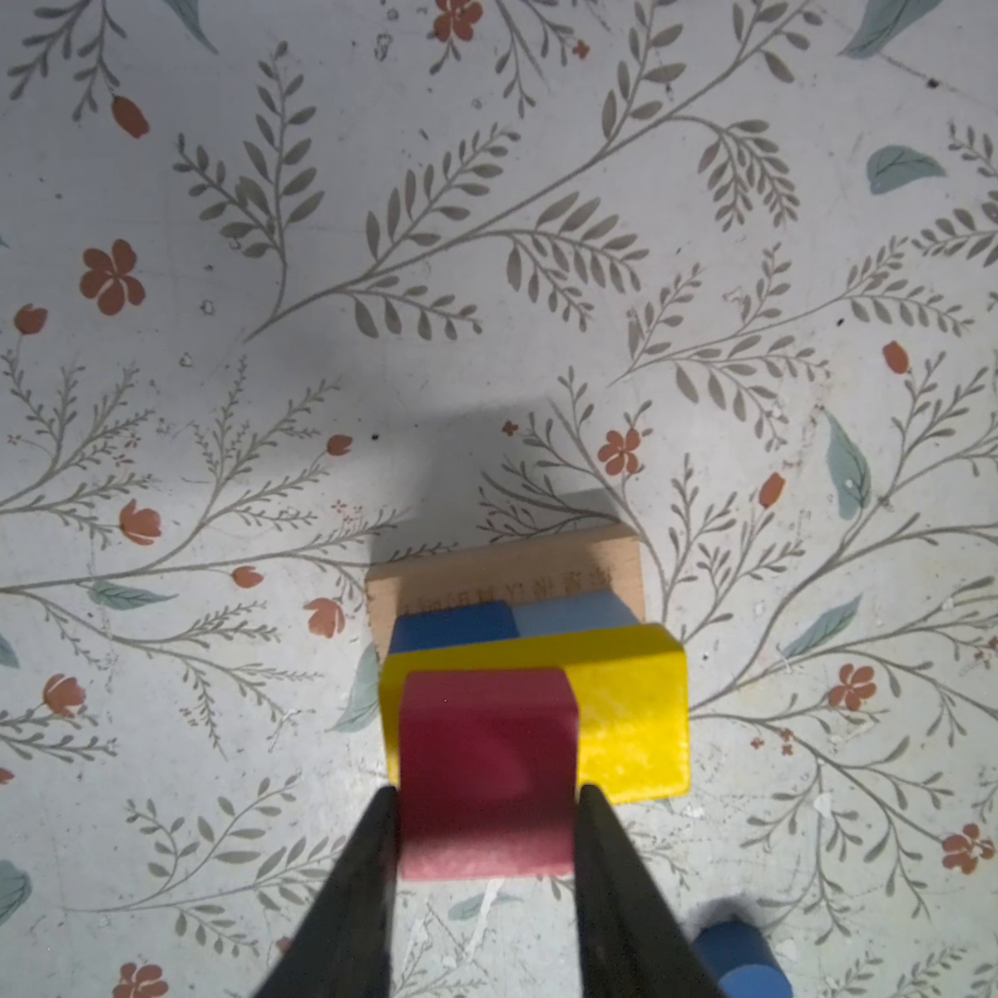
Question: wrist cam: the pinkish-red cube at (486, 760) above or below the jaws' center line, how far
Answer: 1.1 cm up

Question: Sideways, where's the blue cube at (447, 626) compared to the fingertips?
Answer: 0.8 cm left

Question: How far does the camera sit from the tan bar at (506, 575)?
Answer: 15.2 cm

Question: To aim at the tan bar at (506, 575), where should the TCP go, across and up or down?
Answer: 0.7 cm right, 0.2 cm up

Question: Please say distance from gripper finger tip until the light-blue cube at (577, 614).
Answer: 5.7 cm

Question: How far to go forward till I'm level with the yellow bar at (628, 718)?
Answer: 1.8 cm

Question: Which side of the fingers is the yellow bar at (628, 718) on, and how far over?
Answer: 2.9 cm right

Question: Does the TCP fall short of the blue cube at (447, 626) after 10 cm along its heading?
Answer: No

